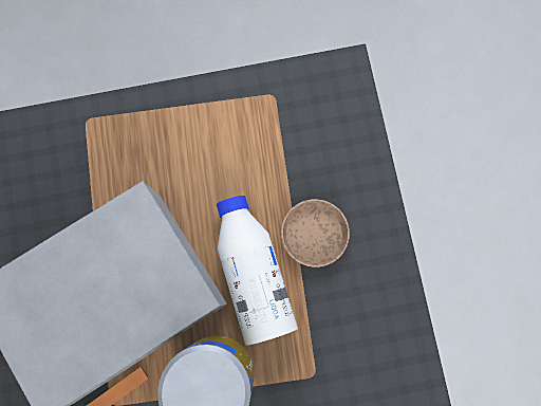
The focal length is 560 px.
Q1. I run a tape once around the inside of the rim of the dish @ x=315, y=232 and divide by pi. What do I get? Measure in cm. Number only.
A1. 6

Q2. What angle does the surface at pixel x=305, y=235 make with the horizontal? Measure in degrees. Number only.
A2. 0

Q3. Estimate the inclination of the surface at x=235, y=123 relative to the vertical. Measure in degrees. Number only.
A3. 90

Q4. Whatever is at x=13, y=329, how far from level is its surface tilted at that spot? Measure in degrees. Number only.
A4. 0

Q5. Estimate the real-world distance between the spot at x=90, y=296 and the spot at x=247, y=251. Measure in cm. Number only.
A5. 14

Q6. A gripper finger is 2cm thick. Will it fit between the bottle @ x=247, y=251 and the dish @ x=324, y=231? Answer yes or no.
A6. no

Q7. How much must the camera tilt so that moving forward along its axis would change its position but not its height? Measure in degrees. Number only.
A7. 81

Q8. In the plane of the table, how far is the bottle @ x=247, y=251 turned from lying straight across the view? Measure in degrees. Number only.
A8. 73

